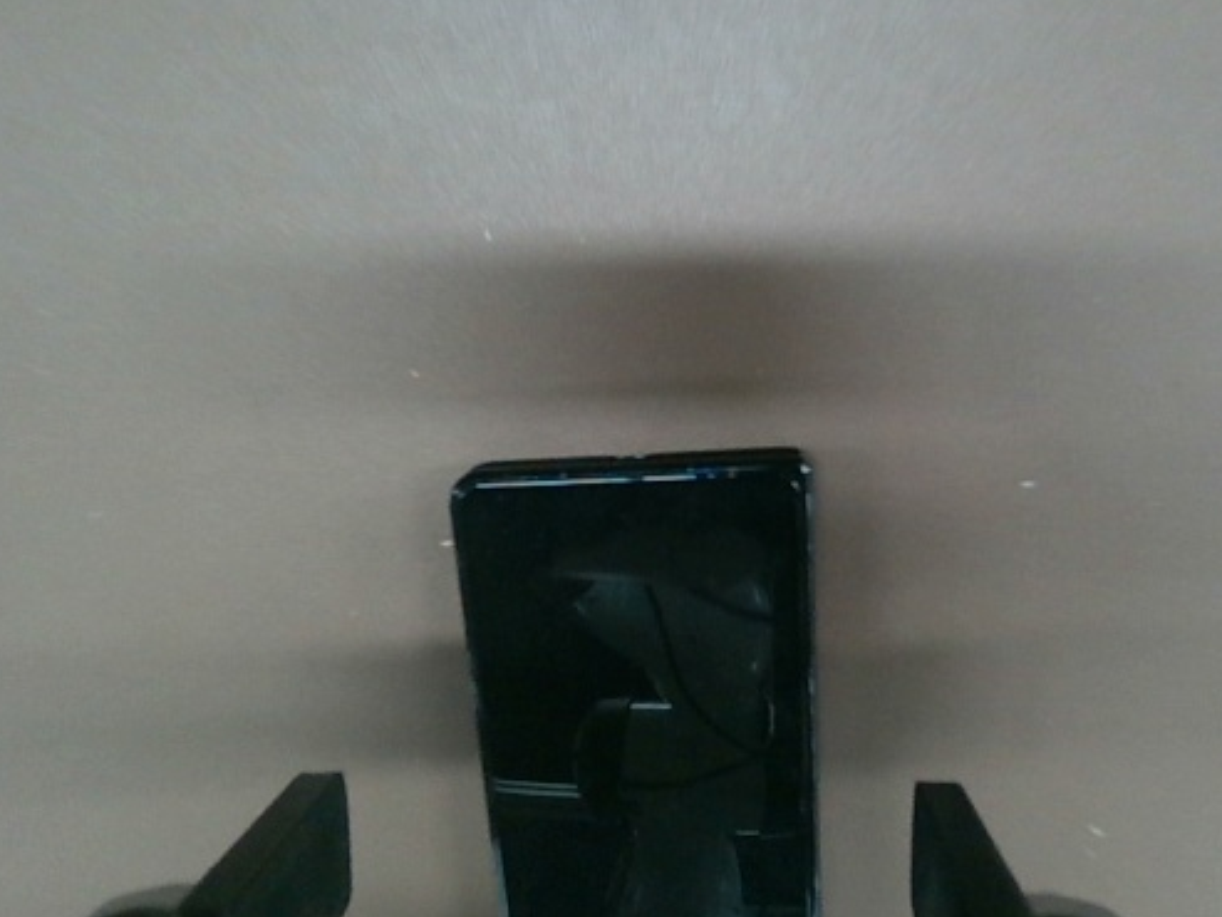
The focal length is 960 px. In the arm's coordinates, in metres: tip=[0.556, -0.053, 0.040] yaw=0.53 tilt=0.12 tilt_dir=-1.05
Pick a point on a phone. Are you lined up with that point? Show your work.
Phone: pixel (635, 700)
Spot straight below the gripper: (648, 705)
Gap right in the image ≈ -0.003 m
Gap up in the image ≈ 0.002 m
Image right, in the arm's axes = (cos(yaw), sin(yaw)) = (cos(0.53), sin(0.53)) = (0.863, 0.506)
Image up, in the arm's axes = (-sin(yaw), cos(yaw)) = (-0.506, 0.863)
Move = gap right × image right + gap up × image up = -0.003 × (0.863, 0.506) + 0.002 × (-0.506, 0.863) = (-0.004, 0.000) m
Goal = tip + move = (0.556, -0.053) + (-0.004, 0.000) = (0.552, -0.053) m
Distance to move = √((-0.004)² + 0.000²) = 0.004 m
Lined up (within 0.02 m)? 0.004 < 0.02, so yes
